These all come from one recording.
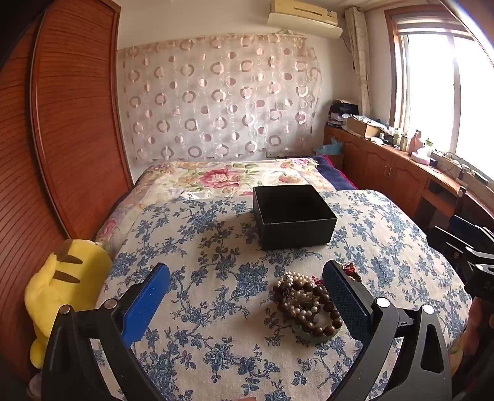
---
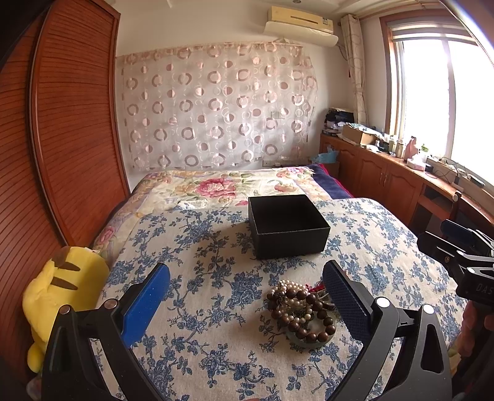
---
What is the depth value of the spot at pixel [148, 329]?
The spot at pixel [148, 329] has a depth from the camera of 0.19m.

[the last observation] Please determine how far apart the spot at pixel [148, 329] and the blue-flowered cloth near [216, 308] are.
The blue-flowered cloth near [216, 308] lies at a distance from the spot at pixel [148, 329] of about 0.10m.

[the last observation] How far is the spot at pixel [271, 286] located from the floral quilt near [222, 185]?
The spot at pixel [271, 286] and the floral quilt near [222, 185] are 1.09m apart.

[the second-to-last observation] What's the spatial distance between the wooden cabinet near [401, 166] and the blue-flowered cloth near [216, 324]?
The real-world distance between the wooden cabinet near [401, 166] and the blue-flowered cloth near [216, 324] is approximately 1.60m.

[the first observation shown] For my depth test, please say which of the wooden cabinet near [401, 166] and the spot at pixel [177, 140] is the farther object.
Given the wooden cabinet near [401, 166] and the spot at pixel [177, 140], the farther one from the lens is the spot at pixel [177, 140].

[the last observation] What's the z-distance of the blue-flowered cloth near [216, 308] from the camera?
The scene depth at the blue-flowered cloth near [216, 308] is 0.24m.

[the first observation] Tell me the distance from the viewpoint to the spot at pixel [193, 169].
By my estimate, the spot at pixel [193, 169] is 1.39m from the camera.

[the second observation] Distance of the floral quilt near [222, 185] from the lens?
The range from the camera to the floral quilt near [222, 185] is 1.30m.

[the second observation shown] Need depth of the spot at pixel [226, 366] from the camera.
Looking through the camera, the spot at pixel [226, 366] is about 0.16m away.

